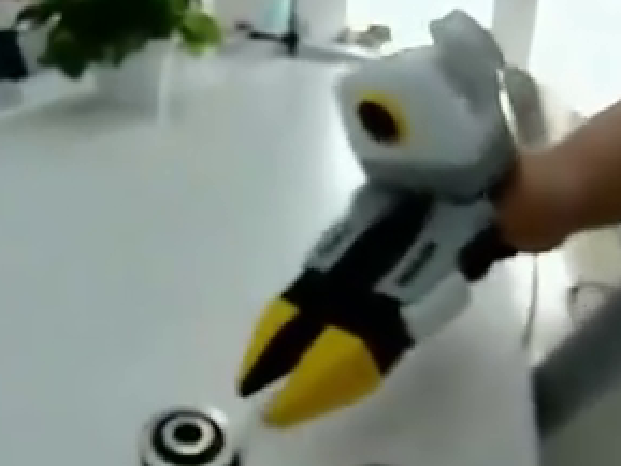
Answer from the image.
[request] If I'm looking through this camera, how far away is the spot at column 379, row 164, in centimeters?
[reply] 22.2 centimeters.
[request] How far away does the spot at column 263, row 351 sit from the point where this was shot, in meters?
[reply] 0.204 meters.
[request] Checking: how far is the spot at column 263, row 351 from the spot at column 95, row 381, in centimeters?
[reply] 9.3 centimeters.
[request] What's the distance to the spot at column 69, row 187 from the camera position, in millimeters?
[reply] 423 millimeters.
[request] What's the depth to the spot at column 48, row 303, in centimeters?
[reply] 25.8 centimeters.
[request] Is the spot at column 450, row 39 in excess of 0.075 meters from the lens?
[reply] Yes.
